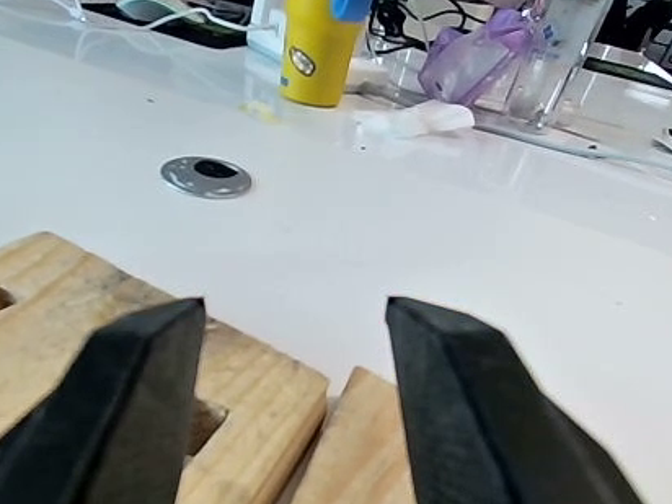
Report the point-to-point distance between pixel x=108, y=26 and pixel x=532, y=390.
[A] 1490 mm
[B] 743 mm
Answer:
[B] 743 mm
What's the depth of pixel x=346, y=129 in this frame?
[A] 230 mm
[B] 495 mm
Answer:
[B] 495 mm
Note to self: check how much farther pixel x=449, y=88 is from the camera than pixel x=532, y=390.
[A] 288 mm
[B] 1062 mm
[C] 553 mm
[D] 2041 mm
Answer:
[C] 553 mm
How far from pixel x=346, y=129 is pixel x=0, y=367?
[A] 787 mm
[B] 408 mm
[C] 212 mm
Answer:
[B] 408 mm
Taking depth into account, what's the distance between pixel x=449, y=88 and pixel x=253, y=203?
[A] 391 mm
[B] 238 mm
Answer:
[A] 391 mm
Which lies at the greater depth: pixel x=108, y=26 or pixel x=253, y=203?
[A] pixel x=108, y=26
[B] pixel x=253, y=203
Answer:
[A] pixel x=108, y=26
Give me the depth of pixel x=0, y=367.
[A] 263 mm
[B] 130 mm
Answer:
[B] 130 mm
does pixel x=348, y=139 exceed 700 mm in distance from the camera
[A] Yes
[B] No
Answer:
[B] No
